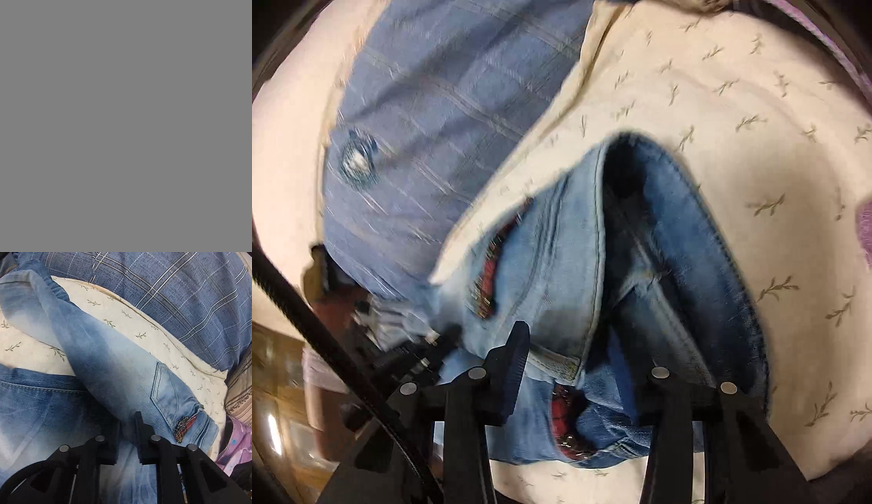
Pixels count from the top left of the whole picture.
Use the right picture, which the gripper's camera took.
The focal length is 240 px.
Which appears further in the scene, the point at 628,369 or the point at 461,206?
the point at 461,206

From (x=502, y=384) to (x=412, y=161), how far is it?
16.25 inches

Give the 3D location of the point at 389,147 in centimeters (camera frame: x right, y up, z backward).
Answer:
(-31.3, 20.7, -29.9)

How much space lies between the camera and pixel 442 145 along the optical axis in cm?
30.3

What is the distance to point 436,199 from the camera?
376mm

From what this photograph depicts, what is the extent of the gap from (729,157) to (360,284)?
3.096ft

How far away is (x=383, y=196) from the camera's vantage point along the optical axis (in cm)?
37.2

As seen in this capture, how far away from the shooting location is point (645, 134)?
146mm

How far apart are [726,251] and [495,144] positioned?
0.32 metres

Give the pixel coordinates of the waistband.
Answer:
(597, 240)

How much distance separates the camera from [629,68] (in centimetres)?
16.6

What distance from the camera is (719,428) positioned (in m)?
0.05

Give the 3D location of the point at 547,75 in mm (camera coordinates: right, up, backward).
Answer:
(-23, 231, -224)

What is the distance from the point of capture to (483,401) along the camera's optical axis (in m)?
0.06

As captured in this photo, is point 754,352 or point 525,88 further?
point 525,88

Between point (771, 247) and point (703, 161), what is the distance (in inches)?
2.41

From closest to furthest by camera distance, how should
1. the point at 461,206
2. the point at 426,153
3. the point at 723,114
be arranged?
the point at 723,114 → the point at 426,153 → the point at 461,206

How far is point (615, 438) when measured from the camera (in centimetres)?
10.5
